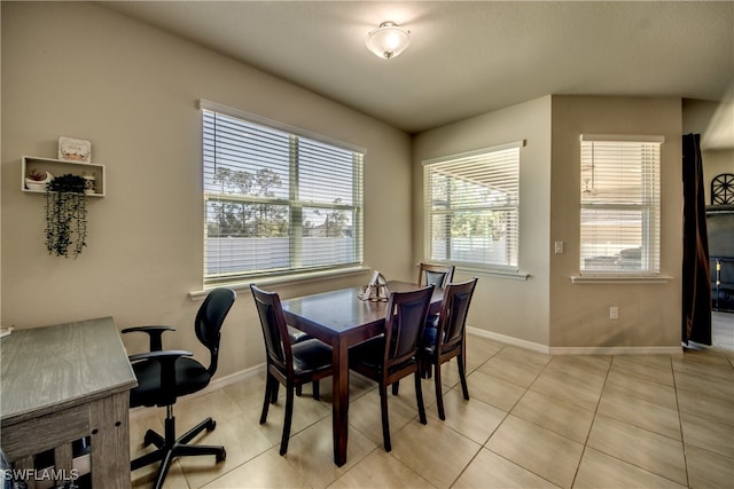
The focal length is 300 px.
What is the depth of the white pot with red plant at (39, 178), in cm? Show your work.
Edge pixels: (25, 178), (53, 178)
Real span ≈ 16.3 cm
Span in the image = 53 − 25 = 28 px
Depth = focal length × real span ÷ span in the image = 300 × 16.3 ÷ 28 = 174.6 cm
